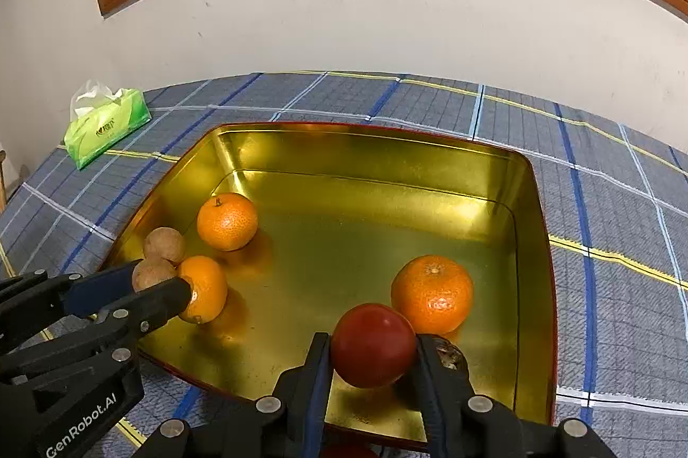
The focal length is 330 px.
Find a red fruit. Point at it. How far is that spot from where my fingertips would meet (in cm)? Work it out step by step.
Where the fingertips would meet: at (373, 350), depth ≈ 12.9 cm
Red fruit: at (373, 344), depth ≈ 10.5 cm
Ahead = object depth − fingertip depth = 10.5 − 12.9 = -2.4 cm
Right of the fingertips ≈ 0.0 cm
Down from the fingertips ≈ -0.9 cm
Total distance = √(ahead² + right² + down²) = √((-2.4)² + 0.0² + (-0.9)²) = 2.6 cm
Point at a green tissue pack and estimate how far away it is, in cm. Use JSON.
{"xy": [107, 124], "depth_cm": 31.0}
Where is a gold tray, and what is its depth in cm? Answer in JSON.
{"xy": [373, 156], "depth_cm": 22.3}
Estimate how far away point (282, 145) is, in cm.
23.0
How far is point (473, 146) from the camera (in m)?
0.195
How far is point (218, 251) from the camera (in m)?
0.210
